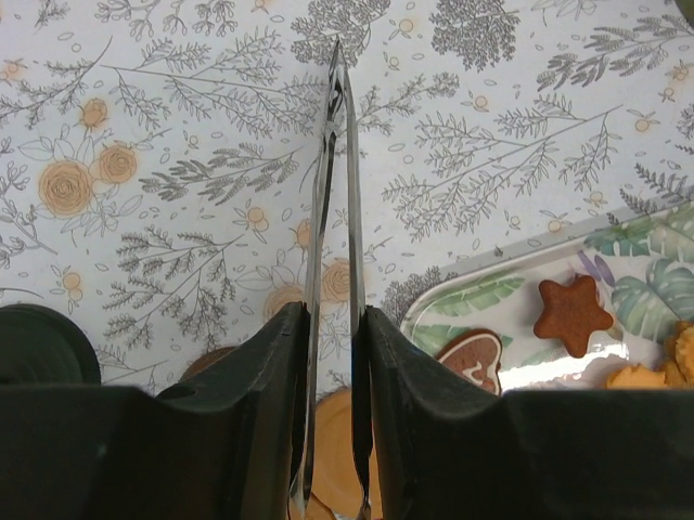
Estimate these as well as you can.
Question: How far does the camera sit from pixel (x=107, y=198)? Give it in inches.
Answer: 11.6 inches

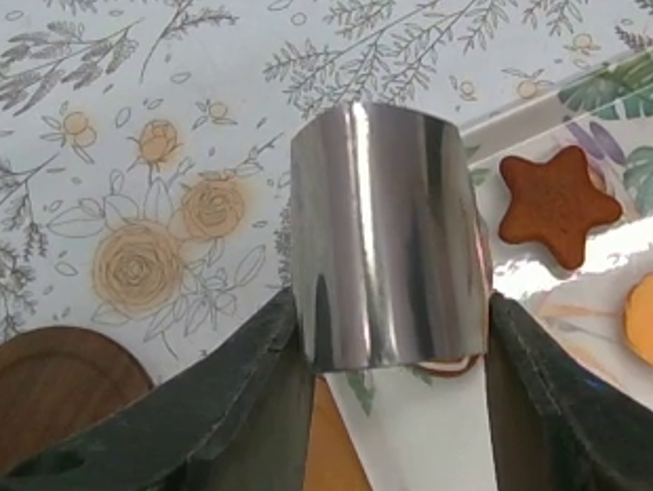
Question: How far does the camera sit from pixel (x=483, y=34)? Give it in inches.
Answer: 14.2 inches

